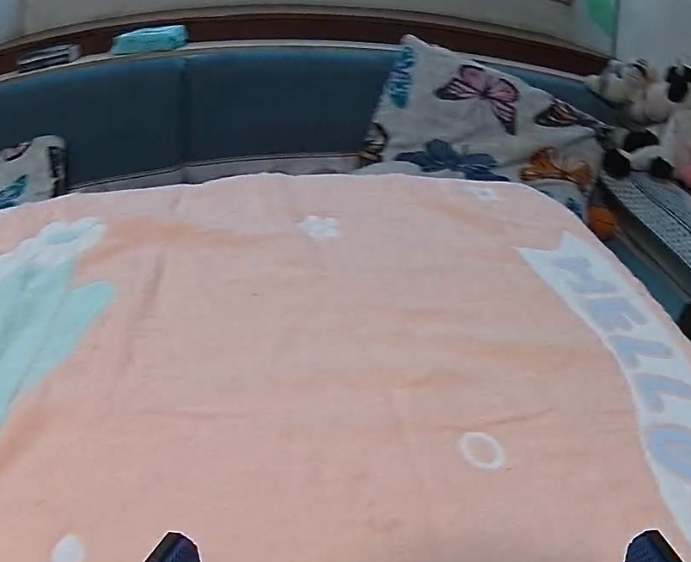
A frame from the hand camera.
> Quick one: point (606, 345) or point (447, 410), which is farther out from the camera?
Point (606, 345), I'd say.
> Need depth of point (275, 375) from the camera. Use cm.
The camera is 32.2 cm from point (275, 375).
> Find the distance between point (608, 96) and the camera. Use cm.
Looks like 130.1 cm.
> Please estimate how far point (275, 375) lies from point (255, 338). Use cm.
That's roughly 3.9 cm.
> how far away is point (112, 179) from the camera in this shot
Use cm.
That's 122.4 cm.
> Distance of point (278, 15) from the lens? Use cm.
That's 139.7 cm.
